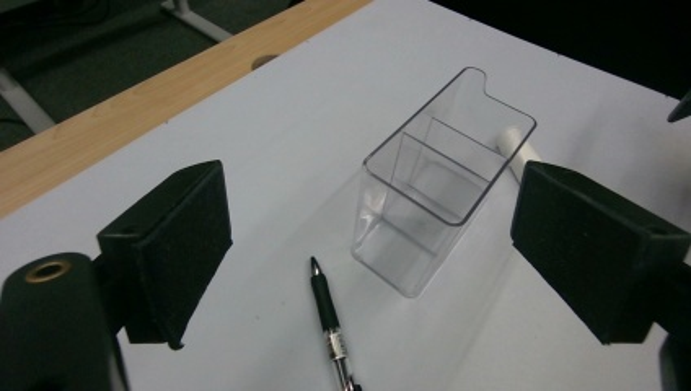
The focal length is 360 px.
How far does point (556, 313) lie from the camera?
25.3cm

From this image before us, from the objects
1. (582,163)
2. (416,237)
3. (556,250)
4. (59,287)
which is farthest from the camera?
(582,163)

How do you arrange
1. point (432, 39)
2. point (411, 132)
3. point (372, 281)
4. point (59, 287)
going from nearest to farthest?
point (59, 287) → point (411, 132) → point (372, 281) → point (432, 39)

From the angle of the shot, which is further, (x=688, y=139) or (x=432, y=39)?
(x=432, y=39)

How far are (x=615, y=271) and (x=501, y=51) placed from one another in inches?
17.63

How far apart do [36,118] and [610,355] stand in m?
1.696

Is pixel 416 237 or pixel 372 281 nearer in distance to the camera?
pixel 416 237

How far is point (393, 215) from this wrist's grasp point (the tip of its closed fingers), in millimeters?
90

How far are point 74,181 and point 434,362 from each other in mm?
320

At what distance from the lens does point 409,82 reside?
40.0 centimetres

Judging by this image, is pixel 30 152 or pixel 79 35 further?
pixel 79 35

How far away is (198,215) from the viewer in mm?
82

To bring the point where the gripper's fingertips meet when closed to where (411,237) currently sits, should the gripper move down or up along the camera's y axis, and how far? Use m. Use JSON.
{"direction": "down", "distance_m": 0.022}

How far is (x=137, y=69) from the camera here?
1.479m

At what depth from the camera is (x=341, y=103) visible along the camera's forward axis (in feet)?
1.226

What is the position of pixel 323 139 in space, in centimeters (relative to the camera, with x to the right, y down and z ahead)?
(-2.1, -5.5, 34.2)

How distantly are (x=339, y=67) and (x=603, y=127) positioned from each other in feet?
0.955

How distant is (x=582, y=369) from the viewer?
232 millimetres

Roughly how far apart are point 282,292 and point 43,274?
19.7cm

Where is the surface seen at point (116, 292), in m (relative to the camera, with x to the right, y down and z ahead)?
(-0.042, 0.018, 0.065)

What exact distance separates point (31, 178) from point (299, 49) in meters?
0.301

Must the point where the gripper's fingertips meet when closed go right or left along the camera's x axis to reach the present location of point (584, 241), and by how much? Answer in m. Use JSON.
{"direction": "right", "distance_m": 0.043}

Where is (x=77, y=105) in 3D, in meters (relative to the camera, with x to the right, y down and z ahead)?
(-1.024, -0.348, 1.341)

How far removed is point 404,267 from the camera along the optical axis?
23.9cm

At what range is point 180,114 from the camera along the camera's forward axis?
0.351m

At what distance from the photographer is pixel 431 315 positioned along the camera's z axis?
0.248m

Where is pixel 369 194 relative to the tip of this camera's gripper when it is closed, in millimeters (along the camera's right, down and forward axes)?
(4, -3, 90)
